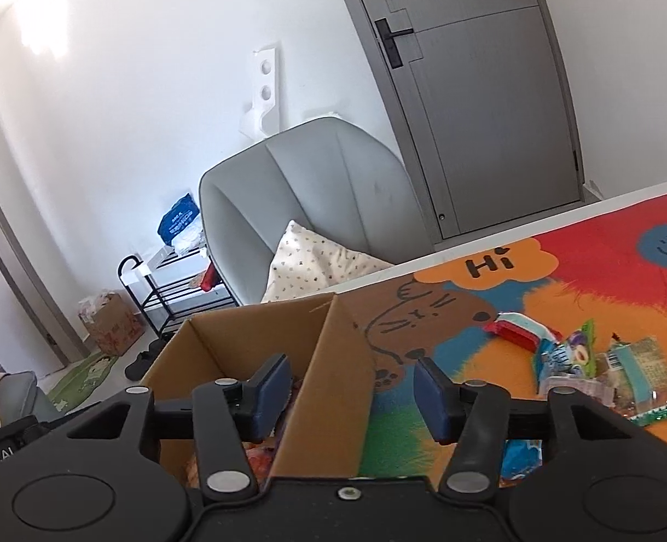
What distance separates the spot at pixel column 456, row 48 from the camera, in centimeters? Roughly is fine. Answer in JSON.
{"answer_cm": 152}
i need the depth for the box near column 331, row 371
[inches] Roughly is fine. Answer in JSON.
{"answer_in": 10}
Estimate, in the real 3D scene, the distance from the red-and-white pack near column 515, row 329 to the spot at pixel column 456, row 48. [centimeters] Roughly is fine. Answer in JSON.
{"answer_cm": 161}
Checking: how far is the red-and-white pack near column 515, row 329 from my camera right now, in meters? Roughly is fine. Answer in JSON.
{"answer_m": 0.31}
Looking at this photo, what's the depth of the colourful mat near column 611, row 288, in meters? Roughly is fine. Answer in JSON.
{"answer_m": 0.32}
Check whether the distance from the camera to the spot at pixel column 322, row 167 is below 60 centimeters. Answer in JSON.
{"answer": false}
